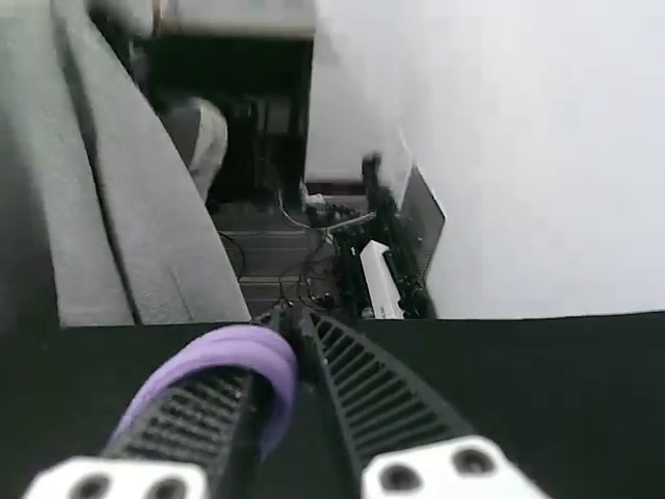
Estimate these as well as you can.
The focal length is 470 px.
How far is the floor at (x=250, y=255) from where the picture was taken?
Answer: 1.657 m
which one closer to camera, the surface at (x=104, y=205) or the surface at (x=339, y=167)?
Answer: the surface at (x=104, y=205)
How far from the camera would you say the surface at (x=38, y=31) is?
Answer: 0.409 m
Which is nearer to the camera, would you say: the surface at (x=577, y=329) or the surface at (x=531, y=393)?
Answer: the surface at (x=531, y=393)
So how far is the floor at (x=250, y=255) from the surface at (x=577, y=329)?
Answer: 1.312 m
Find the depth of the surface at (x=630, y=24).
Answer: 0.568 m
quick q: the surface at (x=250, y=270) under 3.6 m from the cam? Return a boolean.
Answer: true
